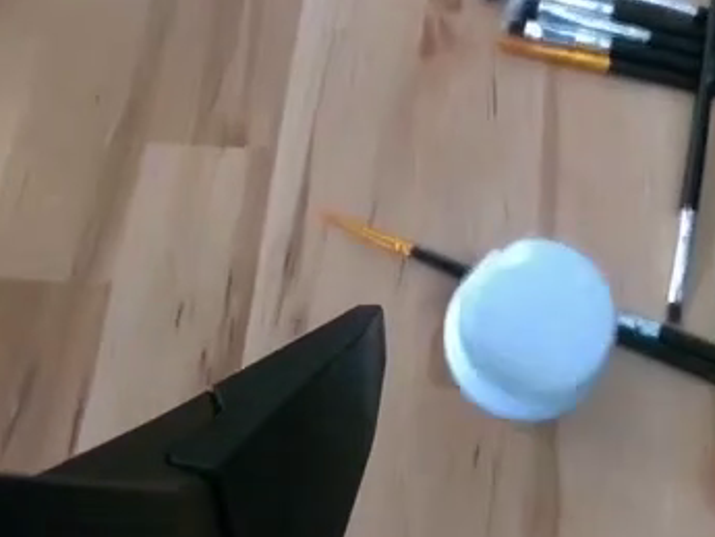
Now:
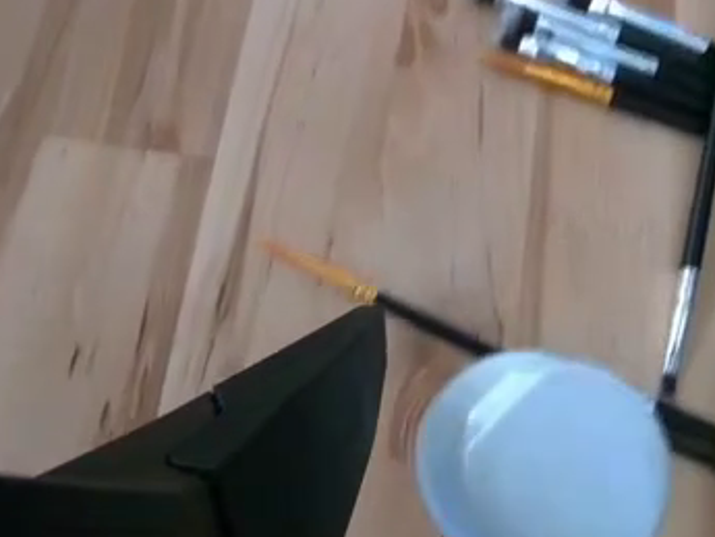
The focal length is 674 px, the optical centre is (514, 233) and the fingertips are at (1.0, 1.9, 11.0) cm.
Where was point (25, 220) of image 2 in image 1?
[138, 209]
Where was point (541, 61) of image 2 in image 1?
[545, 41]
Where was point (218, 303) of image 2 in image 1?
[285, 266]
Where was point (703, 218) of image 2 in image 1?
[698, 164]
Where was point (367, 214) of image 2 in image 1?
[403, 184]
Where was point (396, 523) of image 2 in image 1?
[438, 436]
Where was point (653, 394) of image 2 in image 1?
[660, 320]
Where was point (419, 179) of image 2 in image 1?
[444, 151]
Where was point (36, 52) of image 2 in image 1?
[137, 76]
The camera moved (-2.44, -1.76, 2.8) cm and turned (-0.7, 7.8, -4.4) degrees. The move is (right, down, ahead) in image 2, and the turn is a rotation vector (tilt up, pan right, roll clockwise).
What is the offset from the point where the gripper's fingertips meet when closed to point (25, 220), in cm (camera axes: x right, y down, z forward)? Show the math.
Match in image 1: (138, 209)
Lens distortion: small
Corrected for the turn = (138, 209) rotated by (0.7, -7.8, 4.4) degrees = (10, 163)
Disparity in y = 163 - 220 = -57 px
Pixels from centre = 163 - 233 = -70 px
Depth = (focal length * move down - pixels from centre * move ahead) / disparity = (674 * (-1.76) - (-70) * 2.8) / (-57) = (-1186.24 - (-196)) / (-57) = -990.24 / (-57) = 17.4 cm
Right of the camera ≈ -12.8 cm
Down from the camera ≈ -0.3 cm
From the fingertips = (right, down, depth) - fingertips = (-12.8, -0.3, 17.4) - (1.0, 1.9, 11.0) = (-13.8, -2.2, 6.4) cm
Between the fingers? no
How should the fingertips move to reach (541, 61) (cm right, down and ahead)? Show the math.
Match in image 1: (545, 41)
Lens distortion: small
Corrected for the turn = (545, 41) rotated by (0.7, -7.8, 4.4) degrees = (468, 31)
Disparity in x = 468 - 541 = -73 px
Pixels from centre = 468 - 514 = -46 px
Depth = (focal length * move right - pixels from centre * move ahead) / disparity = (674 * (-2.44) - (-46) * 2.8) / (-73) = (-1644.56 - (-128.8)) / (-73) = -1515.76 / (-73) = 20.8 cm
Right of the camera = (x - centre x) * depth / focal length = (541 - 514) * 20.8 / 674 = 0.8 cm
Down from the camera = (y - centre y) * depth / focal length = (61 - 233) * 20.8 / 674 = -5.3 cm
From the fingertips = (right, down, depth) - fingertips = (0.8, -5.3, 20.8) - (1.0, 1.9, 11.0) = (-0.2, -7.2, 9.8) cm
Between the fingers? no
